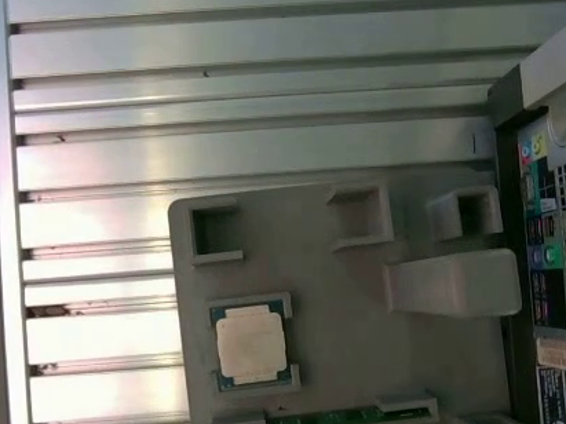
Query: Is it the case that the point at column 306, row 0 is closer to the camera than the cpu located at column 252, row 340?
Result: no
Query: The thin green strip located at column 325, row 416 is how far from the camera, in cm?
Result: 35.4
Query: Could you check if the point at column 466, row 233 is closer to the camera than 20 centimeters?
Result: no
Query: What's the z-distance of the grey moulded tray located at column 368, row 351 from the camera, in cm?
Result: 36.5
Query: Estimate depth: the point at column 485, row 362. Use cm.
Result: 37.0
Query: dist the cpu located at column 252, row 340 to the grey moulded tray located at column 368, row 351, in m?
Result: 0.080
